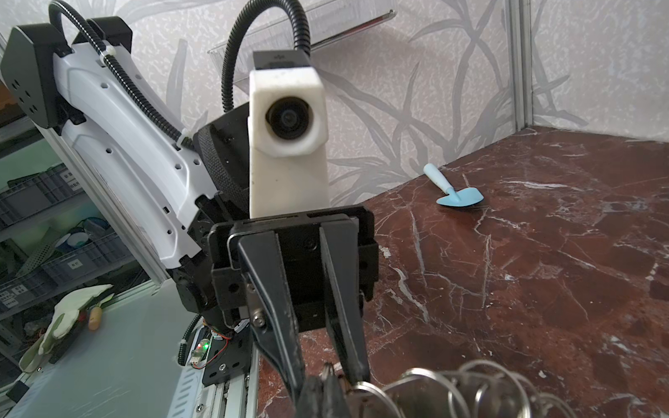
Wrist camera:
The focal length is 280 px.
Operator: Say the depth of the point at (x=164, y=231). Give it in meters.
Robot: 0.337 meters
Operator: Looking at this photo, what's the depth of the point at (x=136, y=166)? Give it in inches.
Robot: 11.7 inches
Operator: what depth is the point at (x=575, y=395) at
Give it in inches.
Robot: 9.4 inches
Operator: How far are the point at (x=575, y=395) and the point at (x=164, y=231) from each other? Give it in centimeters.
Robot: 44.0 centimeters
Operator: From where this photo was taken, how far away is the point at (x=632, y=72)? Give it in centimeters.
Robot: 54.3 centimeters
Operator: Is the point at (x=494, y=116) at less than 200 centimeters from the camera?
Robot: yes
